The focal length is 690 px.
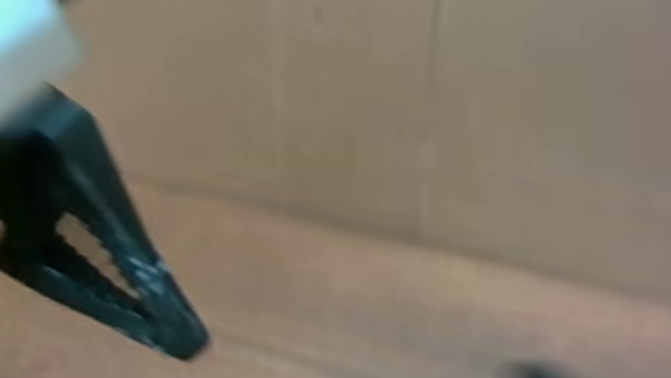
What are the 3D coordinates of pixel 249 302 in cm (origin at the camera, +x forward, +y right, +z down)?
(65.5, -8.3, 10.6)

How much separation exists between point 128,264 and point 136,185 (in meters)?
0.619

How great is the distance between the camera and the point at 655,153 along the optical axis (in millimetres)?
577

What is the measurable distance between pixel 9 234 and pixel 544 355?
50.9cm

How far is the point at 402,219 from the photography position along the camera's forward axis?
70.4 centimetres

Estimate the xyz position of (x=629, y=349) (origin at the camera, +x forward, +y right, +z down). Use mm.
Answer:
(621, 237, 130)

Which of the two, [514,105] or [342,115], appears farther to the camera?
[342,115]

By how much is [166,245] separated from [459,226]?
293 millimetres

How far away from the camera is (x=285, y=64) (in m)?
0.630

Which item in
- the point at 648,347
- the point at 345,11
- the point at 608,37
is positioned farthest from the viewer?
the point at 648,347

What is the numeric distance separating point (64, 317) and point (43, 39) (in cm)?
57.6

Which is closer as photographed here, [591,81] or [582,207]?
[591,81]

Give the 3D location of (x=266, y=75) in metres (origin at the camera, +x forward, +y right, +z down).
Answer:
(0.644, -0.066, -0.108)

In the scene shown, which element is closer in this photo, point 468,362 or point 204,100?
point 468,362

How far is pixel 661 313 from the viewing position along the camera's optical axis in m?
0.650

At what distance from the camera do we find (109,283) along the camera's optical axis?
0.207 meters

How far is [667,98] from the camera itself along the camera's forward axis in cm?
54.5

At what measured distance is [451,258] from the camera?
2.291 feet

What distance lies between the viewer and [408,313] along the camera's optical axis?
0.648m

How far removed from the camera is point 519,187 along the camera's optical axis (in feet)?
2.092

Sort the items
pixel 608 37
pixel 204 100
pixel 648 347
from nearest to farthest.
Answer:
pixel 608 37
pixel 648 347
pixel 204 100

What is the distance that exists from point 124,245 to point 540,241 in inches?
21.15

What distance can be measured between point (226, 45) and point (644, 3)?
0.340 meters
